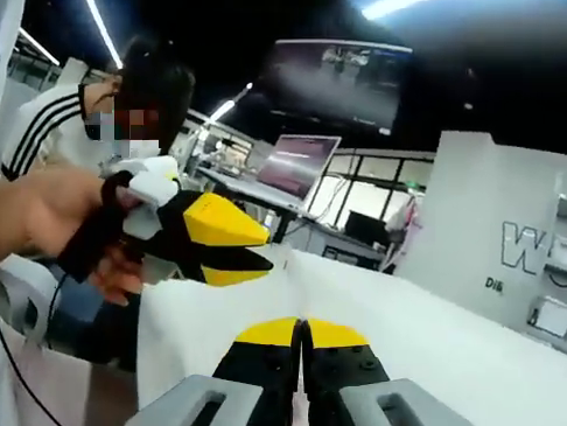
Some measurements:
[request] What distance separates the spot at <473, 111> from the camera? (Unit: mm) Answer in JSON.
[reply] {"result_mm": 2104}
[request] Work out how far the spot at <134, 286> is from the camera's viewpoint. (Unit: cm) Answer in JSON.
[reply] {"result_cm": 16.1}
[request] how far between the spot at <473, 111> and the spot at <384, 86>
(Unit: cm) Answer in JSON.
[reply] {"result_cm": 254.5}
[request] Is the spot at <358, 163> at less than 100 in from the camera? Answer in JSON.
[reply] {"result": false}
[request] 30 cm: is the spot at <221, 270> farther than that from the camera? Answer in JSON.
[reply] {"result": false}
